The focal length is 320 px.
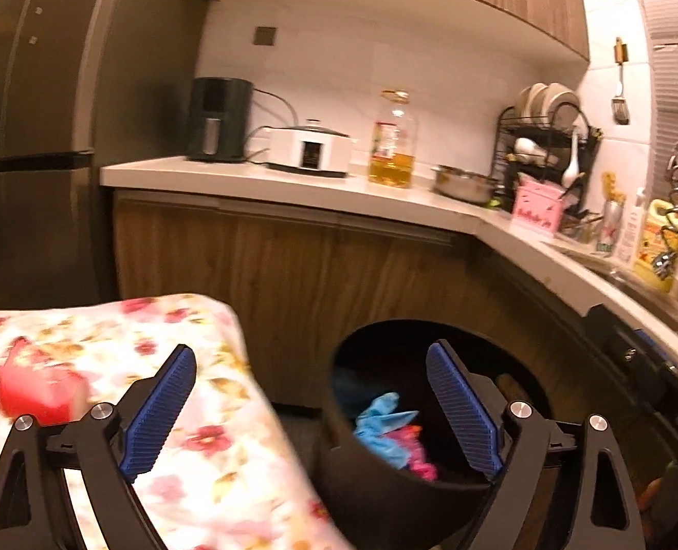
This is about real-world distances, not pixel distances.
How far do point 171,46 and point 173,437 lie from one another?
3.740ft

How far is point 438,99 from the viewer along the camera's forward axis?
3.668ft

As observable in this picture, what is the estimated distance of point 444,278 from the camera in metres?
0.800

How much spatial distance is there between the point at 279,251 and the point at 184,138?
2.457 feet

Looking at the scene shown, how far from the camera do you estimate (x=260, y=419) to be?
27.9 cm

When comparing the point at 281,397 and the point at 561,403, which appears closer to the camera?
the point at 561,403

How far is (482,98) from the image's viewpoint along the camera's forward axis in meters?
1.113

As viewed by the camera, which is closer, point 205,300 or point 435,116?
point 205,300

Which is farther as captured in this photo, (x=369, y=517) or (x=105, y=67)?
(x=105, y=67)

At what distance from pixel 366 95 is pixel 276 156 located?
503 millimetres

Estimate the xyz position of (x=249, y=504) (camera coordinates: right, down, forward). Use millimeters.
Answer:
(-64, 178, 186)

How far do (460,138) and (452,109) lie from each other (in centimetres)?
13.0

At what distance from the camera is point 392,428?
1.234 feet

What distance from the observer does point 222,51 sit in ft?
3.207

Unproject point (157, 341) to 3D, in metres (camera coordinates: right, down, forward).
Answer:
(-0.228, 0.087, 0.343)

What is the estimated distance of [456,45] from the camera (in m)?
1.014

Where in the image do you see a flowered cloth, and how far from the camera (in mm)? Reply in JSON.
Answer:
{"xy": [193, 450], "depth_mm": 218}

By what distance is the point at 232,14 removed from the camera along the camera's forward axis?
0.910 meters
